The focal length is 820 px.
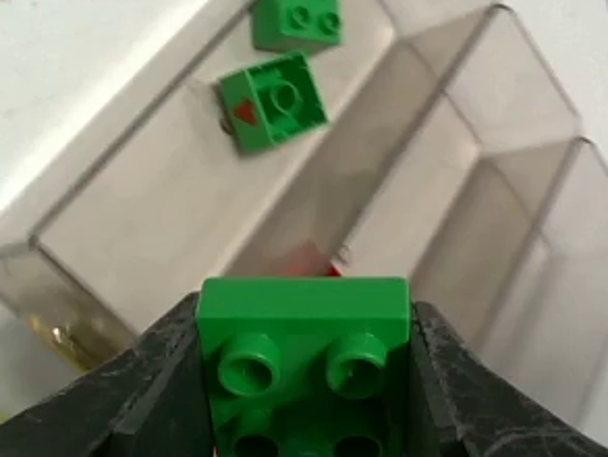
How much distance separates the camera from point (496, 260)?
1.159ft

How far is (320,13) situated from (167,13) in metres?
0.064

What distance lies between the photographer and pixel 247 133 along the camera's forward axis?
0.320m

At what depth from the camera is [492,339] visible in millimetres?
421

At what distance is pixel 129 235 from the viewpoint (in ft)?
0.978

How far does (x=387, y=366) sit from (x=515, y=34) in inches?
10.75

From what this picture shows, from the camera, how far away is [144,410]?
91 mm

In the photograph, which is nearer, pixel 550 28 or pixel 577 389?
pixel 577 389

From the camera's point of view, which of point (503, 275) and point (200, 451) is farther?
point (503, 275)

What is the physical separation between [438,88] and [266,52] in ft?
0.247

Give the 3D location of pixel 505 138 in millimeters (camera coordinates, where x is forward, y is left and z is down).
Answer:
(414, -104, -46)

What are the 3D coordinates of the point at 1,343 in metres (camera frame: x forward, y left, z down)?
(0.266, 0.097, 0.037)

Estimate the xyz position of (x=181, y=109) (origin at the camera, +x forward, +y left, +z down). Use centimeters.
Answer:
(31.7, 4.7, -4.6)

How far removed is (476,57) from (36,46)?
20.5 cm

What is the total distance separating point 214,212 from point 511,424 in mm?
244

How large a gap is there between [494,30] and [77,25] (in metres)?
0.185

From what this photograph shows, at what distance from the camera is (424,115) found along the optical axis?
0.315 meters

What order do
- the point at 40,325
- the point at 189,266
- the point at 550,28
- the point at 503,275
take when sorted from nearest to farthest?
the point at 40,325 → the point at 189,266 → the point at 503,275 → the point at 550,28

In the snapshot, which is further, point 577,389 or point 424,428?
point 577,389

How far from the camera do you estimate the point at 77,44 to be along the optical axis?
29.4cm

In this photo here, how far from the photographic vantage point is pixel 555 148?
38.7 centimetres

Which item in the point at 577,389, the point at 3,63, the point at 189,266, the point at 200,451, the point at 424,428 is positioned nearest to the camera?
the point at 424,428

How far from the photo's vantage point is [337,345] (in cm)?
12.4
